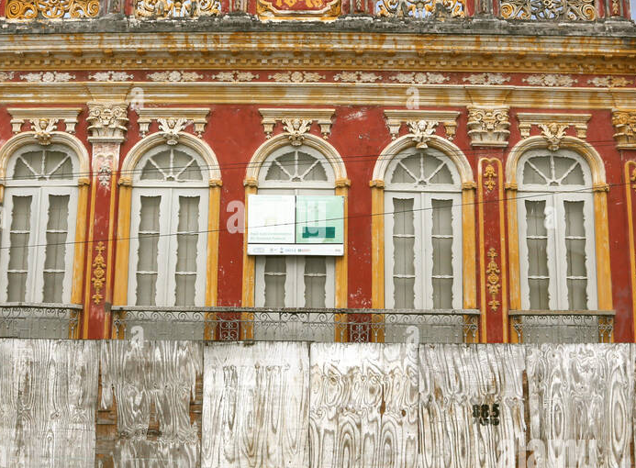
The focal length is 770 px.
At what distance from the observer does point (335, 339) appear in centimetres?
1067

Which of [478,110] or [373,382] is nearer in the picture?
[373,382]

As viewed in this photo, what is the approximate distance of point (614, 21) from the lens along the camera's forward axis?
11.9 meters

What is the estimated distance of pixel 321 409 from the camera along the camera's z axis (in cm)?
719

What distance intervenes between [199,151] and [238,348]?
16.2 feet

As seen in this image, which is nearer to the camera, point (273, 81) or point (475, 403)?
point (475, 403)

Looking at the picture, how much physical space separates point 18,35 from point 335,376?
7.56 metres

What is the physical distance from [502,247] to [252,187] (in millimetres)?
3730

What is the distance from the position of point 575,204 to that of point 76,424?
25.9ft

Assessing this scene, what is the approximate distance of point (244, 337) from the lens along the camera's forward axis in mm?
10765

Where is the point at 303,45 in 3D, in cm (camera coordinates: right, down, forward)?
(-23, -280, 1153)

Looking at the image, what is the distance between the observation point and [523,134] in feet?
38.5

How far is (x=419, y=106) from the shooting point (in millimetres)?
11668

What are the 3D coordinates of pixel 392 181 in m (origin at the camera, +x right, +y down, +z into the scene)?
(1.10, -0.78, 11.56)

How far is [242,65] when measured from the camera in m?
11.7

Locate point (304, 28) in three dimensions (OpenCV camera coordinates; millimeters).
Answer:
(-212, -3028, 11490)

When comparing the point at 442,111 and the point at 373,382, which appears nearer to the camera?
the point at 373,382

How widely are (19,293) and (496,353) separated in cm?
711

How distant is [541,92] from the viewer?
11792mm

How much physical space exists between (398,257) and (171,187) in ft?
11.6

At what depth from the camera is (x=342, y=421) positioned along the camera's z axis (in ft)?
23.6
